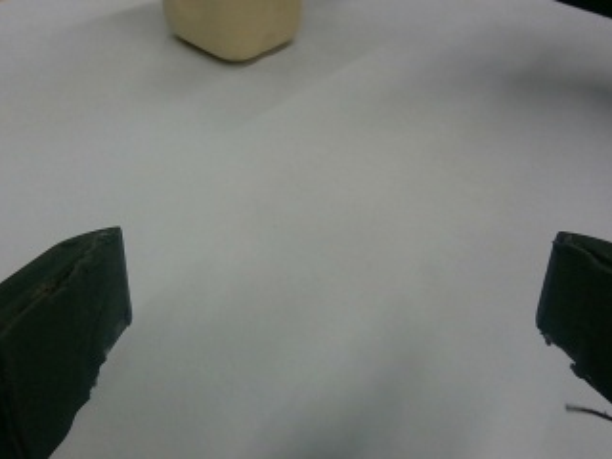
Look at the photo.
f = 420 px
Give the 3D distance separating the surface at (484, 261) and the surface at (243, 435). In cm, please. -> 13.8
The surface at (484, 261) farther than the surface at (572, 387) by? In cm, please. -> 3.8
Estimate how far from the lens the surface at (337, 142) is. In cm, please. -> 25.5
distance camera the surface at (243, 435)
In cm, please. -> 14.0
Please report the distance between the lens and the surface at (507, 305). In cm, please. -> 19.0
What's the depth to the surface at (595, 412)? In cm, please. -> 16.2
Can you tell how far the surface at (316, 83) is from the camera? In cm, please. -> 29.8
